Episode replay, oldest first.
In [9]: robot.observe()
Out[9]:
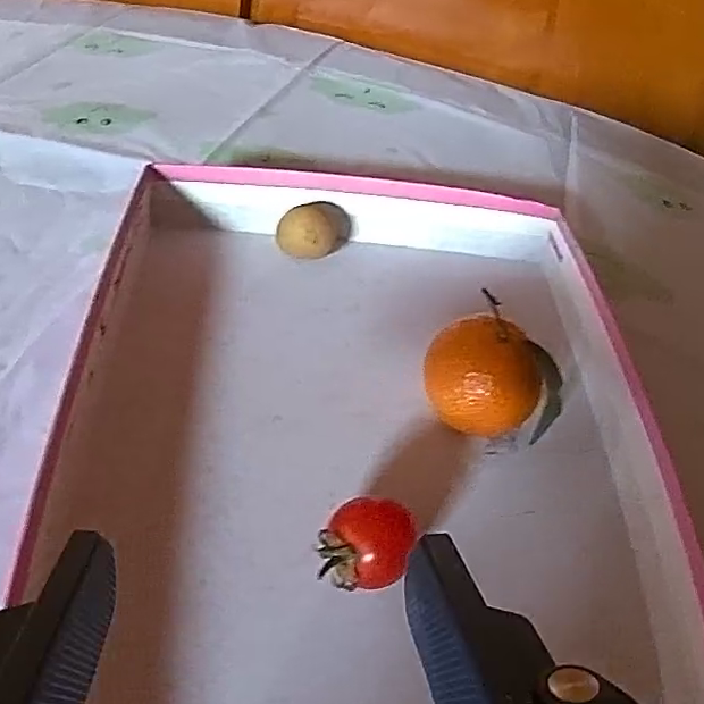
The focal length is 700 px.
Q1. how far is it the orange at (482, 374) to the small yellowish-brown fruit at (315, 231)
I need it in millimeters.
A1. 101 millimeters

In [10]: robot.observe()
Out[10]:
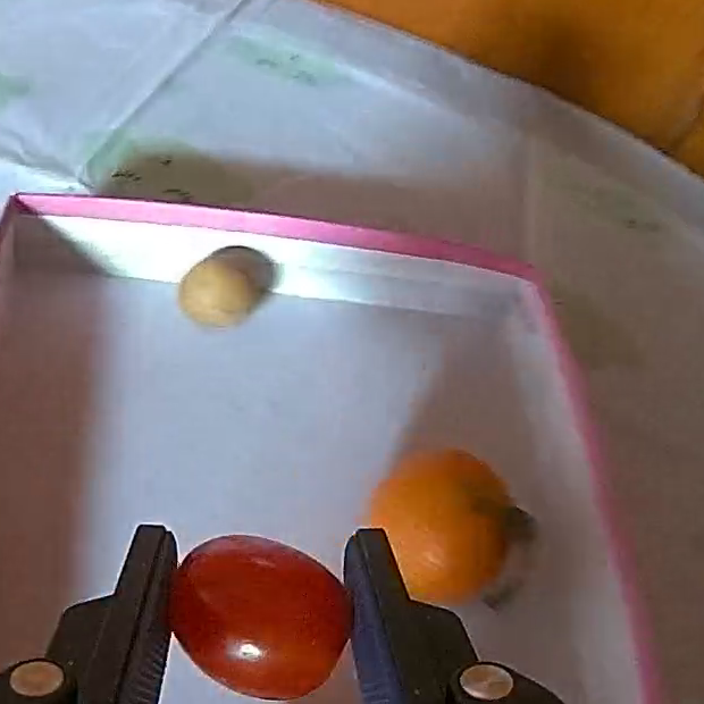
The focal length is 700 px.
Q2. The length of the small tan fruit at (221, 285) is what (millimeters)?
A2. 33 millimeters

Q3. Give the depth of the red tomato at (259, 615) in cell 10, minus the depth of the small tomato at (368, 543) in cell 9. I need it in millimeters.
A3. -78 millimeters

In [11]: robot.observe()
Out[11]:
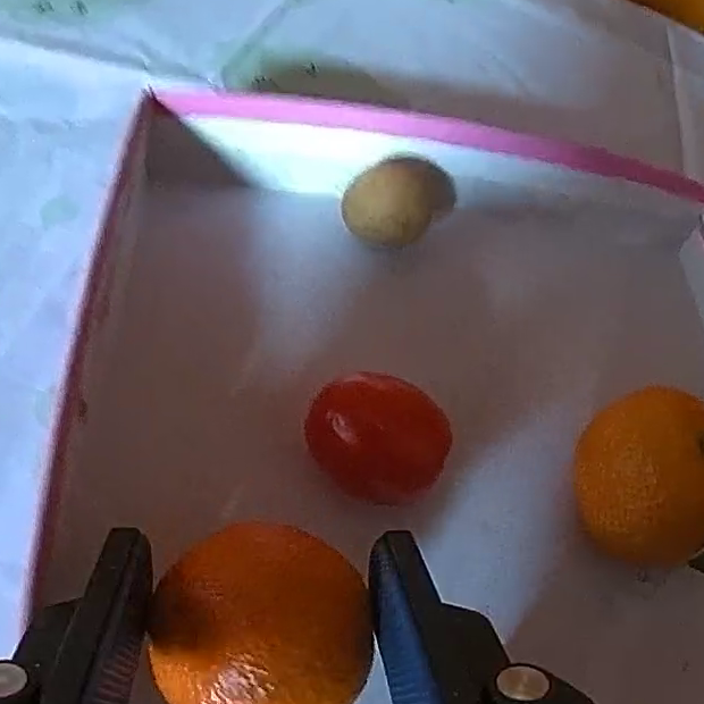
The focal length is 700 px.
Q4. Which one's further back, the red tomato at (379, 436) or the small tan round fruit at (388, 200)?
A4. the small tan round fruit

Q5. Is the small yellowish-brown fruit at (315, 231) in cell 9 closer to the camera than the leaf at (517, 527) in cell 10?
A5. no

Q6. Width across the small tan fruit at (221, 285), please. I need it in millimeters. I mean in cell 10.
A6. 23 millimeters

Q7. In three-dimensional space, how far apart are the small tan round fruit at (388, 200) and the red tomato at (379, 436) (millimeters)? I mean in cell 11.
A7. 72 millimeters

